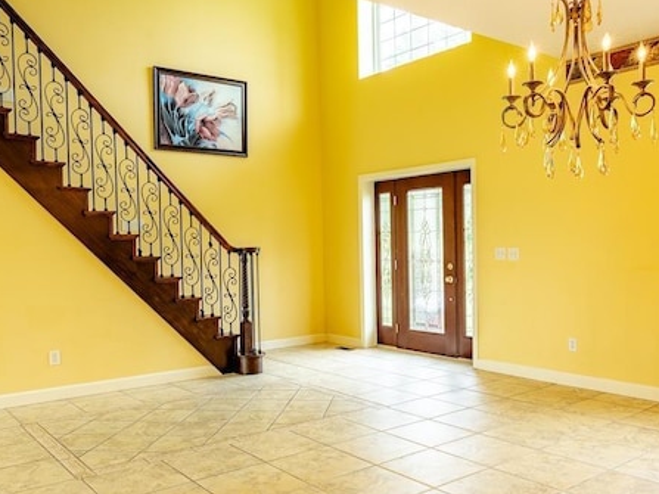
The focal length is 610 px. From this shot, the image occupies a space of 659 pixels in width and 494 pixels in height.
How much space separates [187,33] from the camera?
23.2 ft

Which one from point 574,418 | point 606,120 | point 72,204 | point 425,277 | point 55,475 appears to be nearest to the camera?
point 606,120

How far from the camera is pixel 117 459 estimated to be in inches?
159

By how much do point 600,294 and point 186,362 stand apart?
4222 millimetres

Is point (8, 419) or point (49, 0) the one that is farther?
point (49, 0)

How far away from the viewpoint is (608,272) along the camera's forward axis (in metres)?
5.40

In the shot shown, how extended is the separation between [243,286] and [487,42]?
12.0ft

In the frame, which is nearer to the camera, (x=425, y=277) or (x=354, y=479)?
(x=354, y=479)

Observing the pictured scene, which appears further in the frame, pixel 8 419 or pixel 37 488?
pixel 8 419

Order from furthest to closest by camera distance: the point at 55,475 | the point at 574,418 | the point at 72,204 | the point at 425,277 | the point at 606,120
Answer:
1. the point at 425,277
2. the point at 72,204
3. the point at 574,418
4. the point at 55,475
5. the point at 606,120

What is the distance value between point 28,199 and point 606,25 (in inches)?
203

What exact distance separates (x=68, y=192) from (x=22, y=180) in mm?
381

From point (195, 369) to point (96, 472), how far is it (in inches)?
107

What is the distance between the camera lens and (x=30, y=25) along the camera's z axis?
19.9ft

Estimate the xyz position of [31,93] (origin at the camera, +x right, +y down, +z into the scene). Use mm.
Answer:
(-2847, -1464, 5923)

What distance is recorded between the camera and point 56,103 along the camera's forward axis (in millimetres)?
6089

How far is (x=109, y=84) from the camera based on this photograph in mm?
6547

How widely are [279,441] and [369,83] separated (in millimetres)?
5004

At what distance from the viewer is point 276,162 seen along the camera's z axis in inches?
314

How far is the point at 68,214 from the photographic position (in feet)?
18.6

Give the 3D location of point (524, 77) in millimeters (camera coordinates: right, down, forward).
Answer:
(1932, -1679, 6013)

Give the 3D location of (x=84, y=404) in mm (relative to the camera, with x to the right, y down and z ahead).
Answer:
(-2206, 1426, 5481)

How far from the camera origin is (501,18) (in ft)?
14.9
